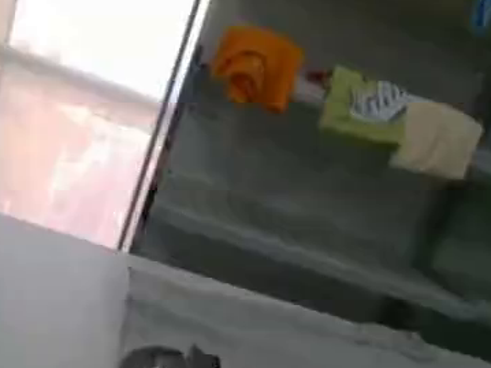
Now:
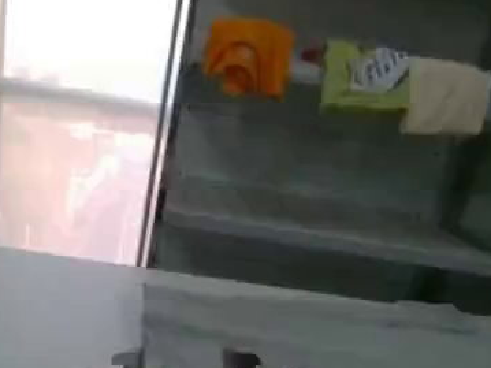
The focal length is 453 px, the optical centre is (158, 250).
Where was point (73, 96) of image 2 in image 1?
[77, 77]
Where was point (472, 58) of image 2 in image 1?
[465, 107]
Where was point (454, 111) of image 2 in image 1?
[442, 154]
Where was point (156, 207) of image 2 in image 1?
[144, 202]
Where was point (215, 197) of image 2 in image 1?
[203, 200]
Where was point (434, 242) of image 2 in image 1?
[404, 276]
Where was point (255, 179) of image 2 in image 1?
[243, 189]
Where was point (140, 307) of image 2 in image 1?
[125, 289]
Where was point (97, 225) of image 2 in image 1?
[81, 209]
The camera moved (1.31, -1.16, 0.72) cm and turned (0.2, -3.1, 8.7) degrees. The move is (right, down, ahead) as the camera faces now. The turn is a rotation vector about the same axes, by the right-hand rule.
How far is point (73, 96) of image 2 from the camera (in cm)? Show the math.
In image 1: (77, 77)
Lens distortion: small
Corrected for the turn = (77, 77) rotated by (-0.2, 3.1, -8.7) degrees = (77, 93)
Disparity in x = 77 − 73 = 4 px, too small to triangulate
Depth by eye ≈ 152.4 cm
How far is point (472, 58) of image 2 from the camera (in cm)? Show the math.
In image 1: (465, 107)
Lens distortion: small
Corrected for the turn = (465, 107) rotated by (-0.2, 3.1, -8.7) degrees = (475, 55)
Disparity in x = 475 − 472 = 3 px, too small to triangulate
Depth by eye ≈ 132.8 cm
